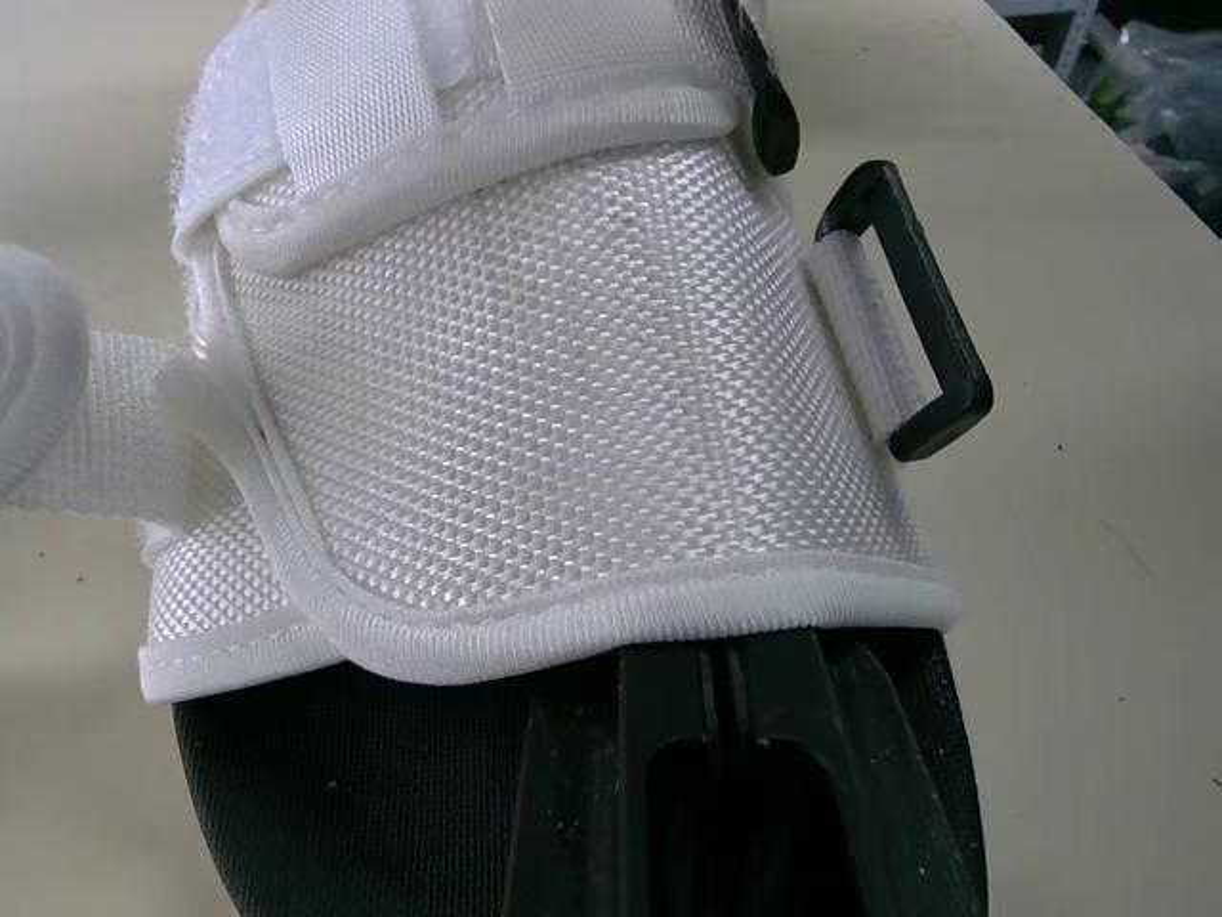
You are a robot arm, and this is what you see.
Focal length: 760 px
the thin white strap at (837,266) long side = 3 cm
